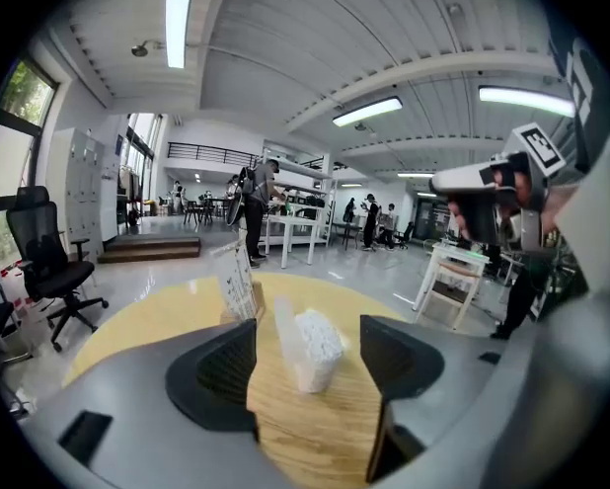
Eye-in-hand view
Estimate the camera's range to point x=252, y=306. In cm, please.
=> Roughly 24.0 cm.
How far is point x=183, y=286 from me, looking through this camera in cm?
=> Roughly 29.5 cm.
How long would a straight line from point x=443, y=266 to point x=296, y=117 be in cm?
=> Roughly 355.6 cm.
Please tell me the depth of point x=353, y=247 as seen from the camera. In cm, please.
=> Roughly 430.7 cm.
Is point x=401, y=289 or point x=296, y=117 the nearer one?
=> Point x=401, y=289.
